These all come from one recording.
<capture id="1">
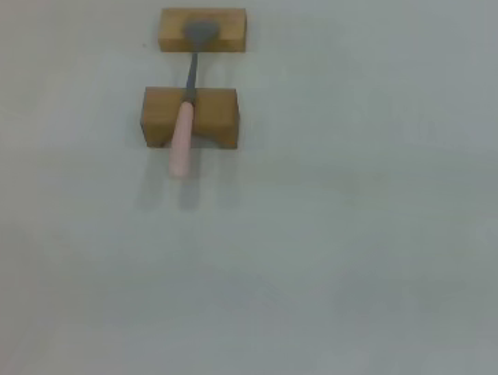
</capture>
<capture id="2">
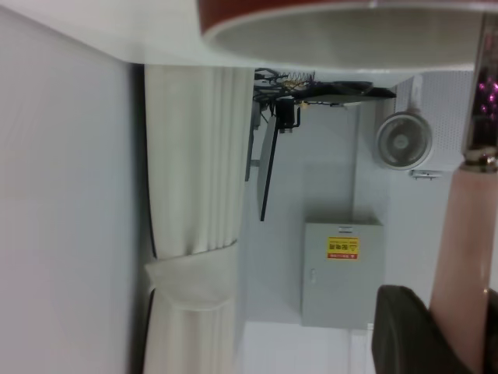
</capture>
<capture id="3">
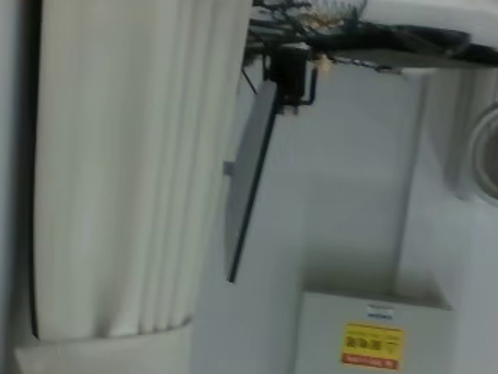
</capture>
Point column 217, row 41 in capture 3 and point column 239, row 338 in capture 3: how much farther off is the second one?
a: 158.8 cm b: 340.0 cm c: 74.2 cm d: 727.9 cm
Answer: b
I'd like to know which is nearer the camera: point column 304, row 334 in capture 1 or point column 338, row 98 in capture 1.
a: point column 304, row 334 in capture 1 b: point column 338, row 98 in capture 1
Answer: a
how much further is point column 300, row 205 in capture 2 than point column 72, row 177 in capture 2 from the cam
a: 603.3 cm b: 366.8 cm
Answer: b
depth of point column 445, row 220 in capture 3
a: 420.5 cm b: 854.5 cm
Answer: a
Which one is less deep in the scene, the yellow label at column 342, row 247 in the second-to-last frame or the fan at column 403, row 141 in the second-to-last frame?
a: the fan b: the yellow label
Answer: a
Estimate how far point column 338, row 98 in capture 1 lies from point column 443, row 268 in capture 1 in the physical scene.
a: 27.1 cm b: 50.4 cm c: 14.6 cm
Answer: c
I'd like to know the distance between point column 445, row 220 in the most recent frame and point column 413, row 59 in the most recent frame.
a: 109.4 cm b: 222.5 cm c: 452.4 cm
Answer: b
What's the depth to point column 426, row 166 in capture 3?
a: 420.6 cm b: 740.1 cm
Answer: a
